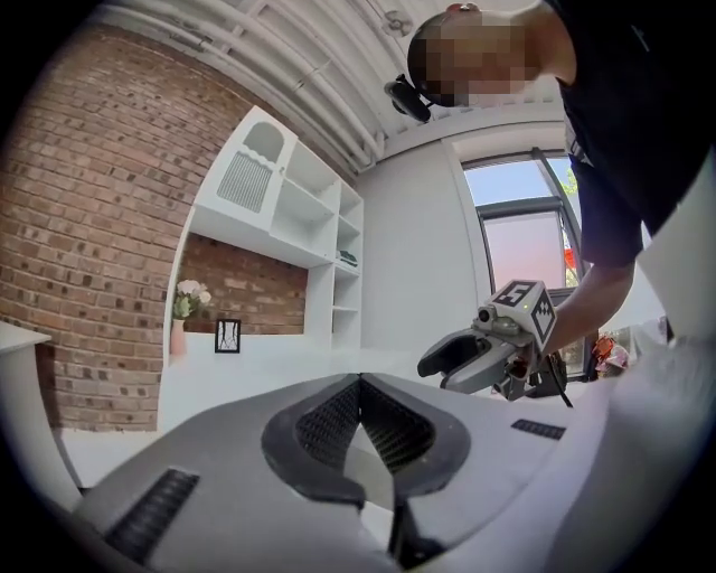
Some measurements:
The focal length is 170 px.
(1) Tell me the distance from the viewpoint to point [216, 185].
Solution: 0.45 meters
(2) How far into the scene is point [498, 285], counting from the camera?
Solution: 1.28 meters
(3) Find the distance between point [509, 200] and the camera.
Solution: 1.22 meters
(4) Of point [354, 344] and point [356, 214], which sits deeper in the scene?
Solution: point [356, 214]
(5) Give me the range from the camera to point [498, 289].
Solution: 1.27 meters
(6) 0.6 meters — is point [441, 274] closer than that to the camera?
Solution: no
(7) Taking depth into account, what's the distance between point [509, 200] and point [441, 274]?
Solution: 1.11 meters
